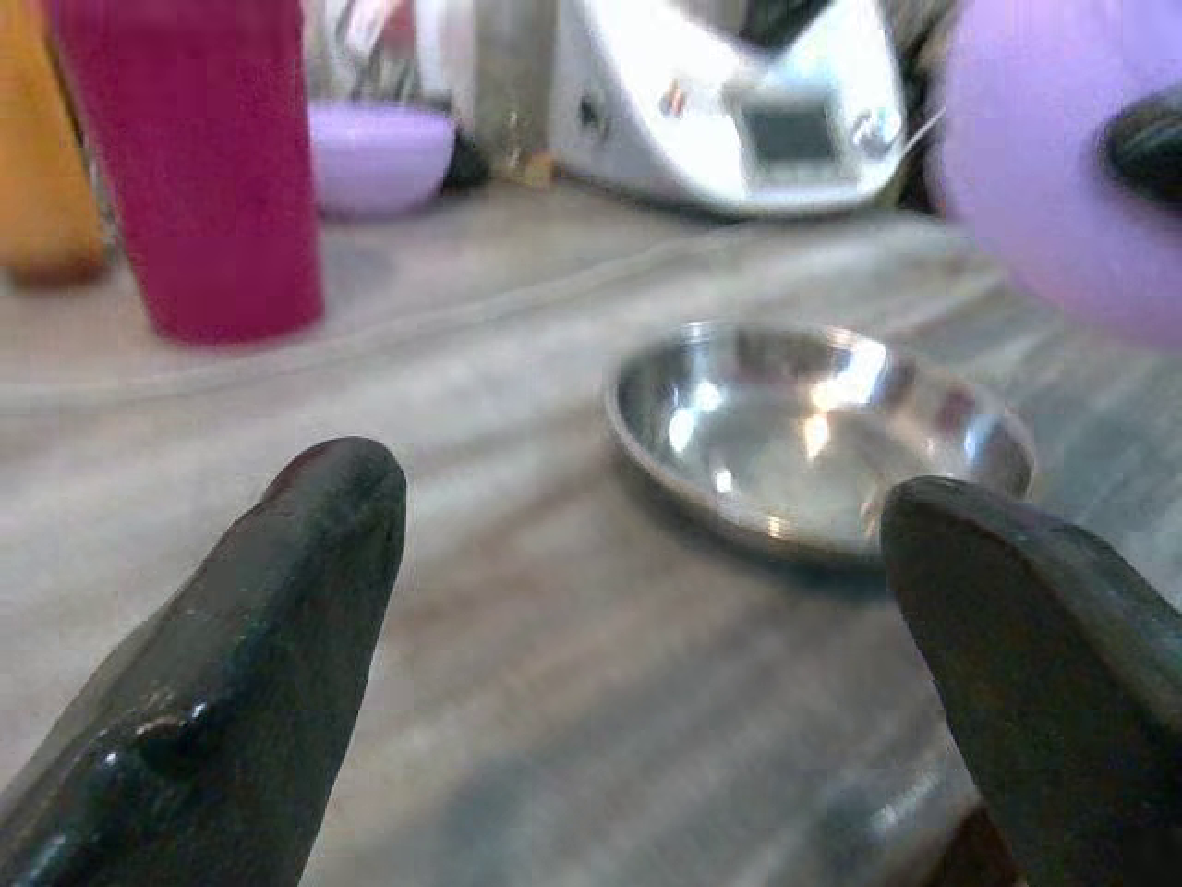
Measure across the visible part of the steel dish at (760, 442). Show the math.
Real span ≈ 15.0 cm
Endpoints: (612, 434), (1034, 457)
Span in the image = √((1034 - 612)² + (457 - 434)²) = 423 px
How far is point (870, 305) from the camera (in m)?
0.449
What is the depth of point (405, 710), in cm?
19.2
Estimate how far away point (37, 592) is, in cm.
21.9
